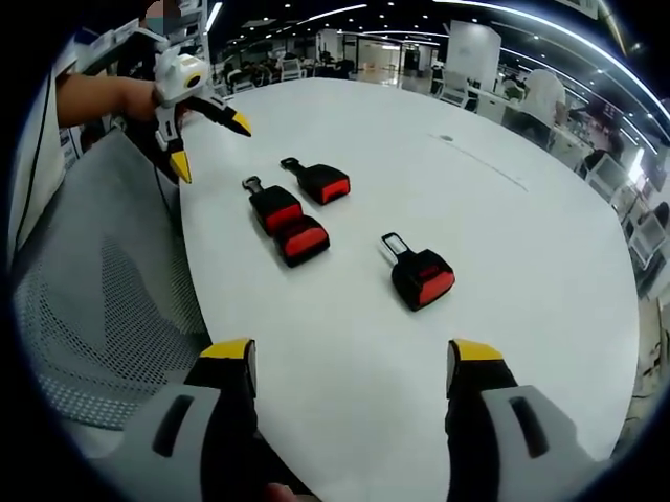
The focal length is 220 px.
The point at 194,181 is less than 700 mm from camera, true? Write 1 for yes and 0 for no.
1
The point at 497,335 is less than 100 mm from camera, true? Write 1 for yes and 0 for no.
0
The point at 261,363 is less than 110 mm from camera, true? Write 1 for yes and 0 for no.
0
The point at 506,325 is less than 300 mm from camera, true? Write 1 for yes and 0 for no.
1
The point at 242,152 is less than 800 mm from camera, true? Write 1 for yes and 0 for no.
1
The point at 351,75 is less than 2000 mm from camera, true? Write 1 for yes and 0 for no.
0
